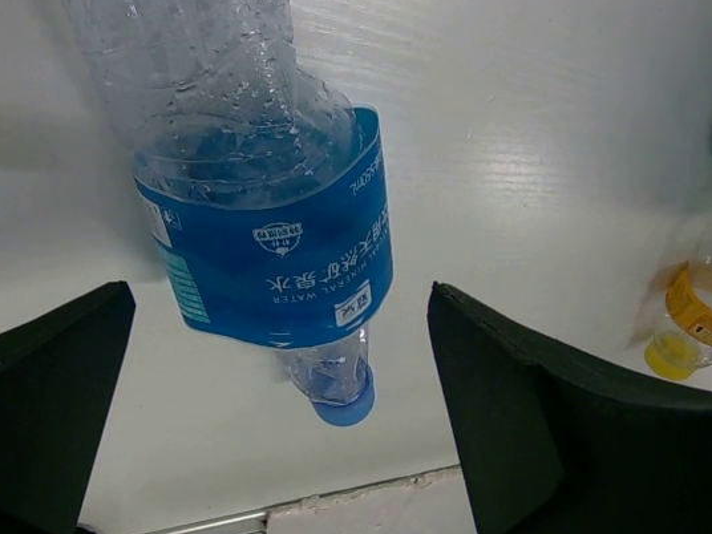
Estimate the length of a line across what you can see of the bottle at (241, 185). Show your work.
Actual span ≈ 7.1 cm
Opposite edges: (152, 220), (371, 136)
Span in the image = √((371 - 152)² + (220 - 136)²) = 235 px
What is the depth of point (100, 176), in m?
0.173
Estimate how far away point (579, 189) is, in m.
0.269
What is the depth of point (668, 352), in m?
0.386
